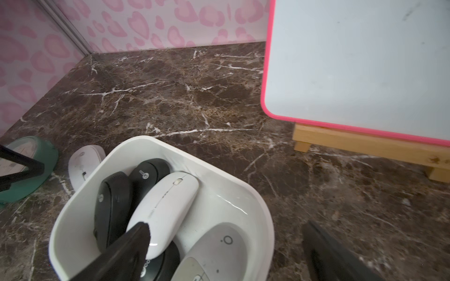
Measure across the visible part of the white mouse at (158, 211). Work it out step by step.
True span ≈ 5.8 cm
Opposite edges: (140, 201), (180, 224)
Span in the image = √((180 - 140)² + (224 - 201)²) = 46 px
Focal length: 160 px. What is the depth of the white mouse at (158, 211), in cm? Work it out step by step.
Distance = focal length × true span / span in the image = 160 × 5.8 / 46 = 20.2 cm
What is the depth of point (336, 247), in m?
0.068
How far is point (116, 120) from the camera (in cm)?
37.9
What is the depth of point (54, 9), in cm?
52.2
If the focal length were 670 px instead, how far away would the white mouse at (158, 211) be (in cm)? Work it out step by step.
Distance = focal length × true span / span in the image = 670 × 5.8 / 46 = 84.5 cm
